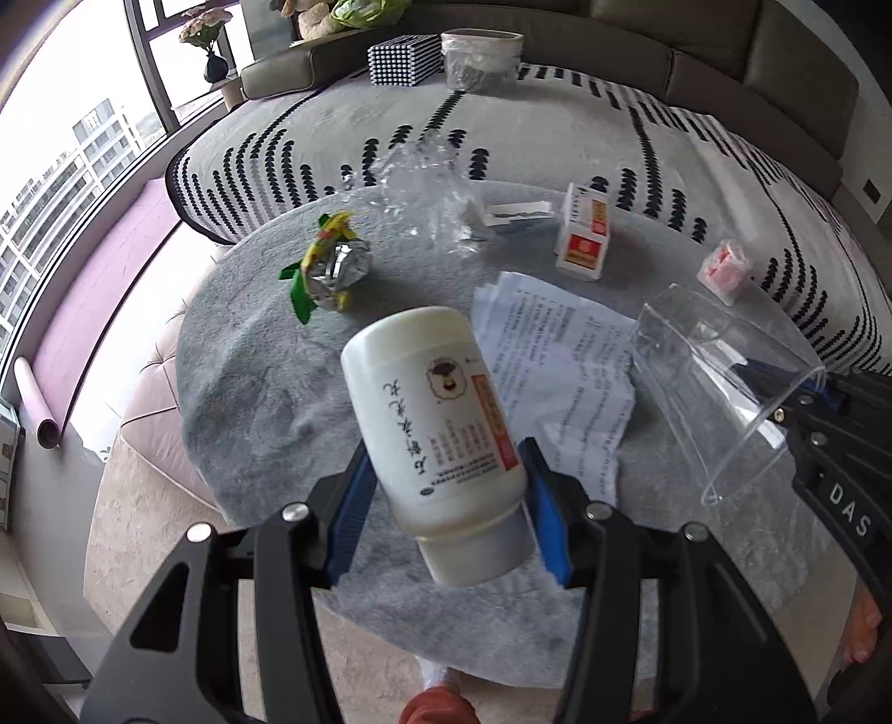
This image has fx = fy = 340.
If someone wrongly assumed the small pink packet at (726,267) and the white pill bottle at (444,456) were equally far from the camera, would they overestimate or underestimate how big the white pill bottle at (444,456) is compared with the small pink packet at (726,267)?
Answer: Overestimate
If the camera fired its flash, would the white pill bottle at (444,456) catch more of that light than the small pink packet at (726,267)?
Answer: Yes
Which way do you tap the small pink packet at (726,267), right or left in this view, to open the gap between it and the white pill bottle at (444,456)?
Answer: Right
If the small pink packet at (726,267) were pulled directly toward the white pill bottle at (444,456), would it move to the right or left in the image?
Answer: Left
